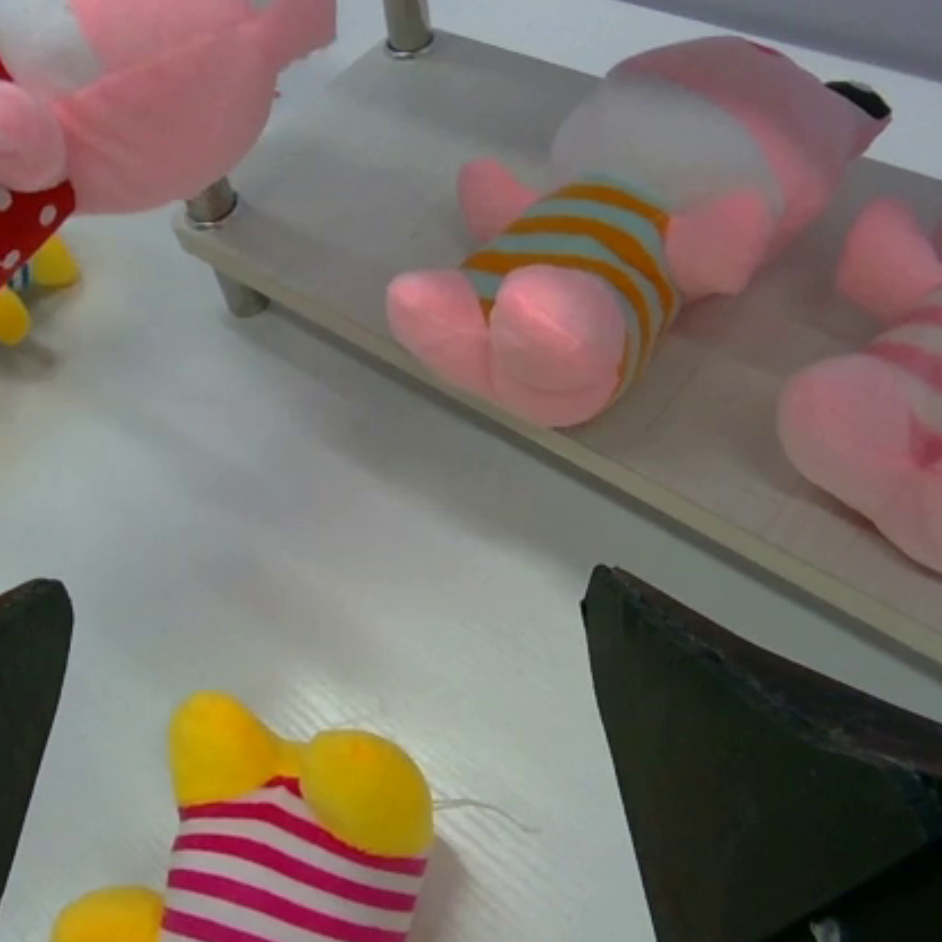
If you had to nudge the pink-striped pink toy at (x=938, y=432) into the gripper's reach, which direction, left or right, in the camera frame would you nudge it?
left
Hit the pink-striped pink toy sideways toward the nearest side edge of the frame. Which way is that, left or right?
right
